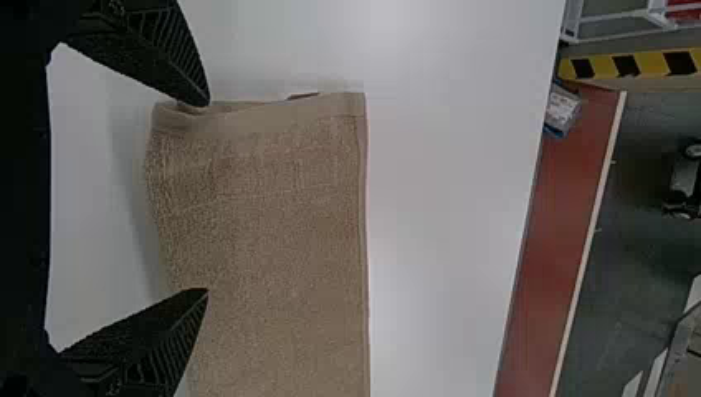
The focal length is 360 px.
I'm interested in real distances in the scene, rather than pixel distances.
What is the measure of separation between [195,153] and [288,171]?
6.5 cm

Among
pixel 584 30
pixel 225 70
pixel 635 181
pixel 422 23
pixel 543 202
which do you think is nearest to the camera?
pixel 225 70

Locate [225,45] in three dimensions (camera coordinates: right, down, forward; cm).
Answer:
(-8.0, -9.8, 22.9)

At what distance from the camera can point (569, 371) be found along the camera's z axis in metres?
3.020

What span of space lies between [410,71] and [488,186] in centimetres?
17.8

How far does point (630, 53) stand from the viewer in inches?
63.69

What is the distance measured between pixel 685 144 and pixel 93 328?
466.7 cm

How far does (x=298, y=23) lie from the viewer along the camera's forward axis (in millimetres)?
252

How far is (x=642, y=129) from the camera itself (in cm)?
275.4

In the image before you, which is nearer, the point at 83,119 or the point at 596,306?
the point at 83,119

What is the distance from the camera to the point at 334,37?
0.269 m

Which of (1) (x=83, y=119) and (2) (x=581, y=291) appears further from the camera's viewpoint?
(2) (x=581, y=291)

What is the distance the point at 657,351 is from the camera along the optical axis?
4.619 meters

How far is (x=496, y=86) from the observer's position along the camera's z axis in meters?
0.385

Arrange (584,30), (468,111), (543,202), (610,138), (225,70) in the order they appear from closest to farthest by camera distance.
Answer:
(225,70) < (468,111) < (584,30) < (543,202) < (610,138)

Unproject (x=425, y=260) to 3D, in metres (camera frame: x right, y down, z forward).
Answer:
(0.081, 0.068, 0.386)

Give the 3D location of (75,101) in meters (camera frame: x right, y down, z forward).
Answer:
(-0.152, -0.053, 0.195)

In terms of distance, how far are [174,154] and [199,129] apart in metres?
0.021

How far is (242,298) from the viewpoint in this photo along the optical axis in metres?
0.265

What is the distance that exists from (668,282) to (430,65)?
17.894 ft

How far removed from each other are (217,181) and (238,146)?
2.7cm

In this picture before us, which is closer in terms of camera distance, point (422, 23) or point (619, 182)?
point (422, 23)

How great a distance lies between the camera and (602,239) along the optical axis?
2788 mm
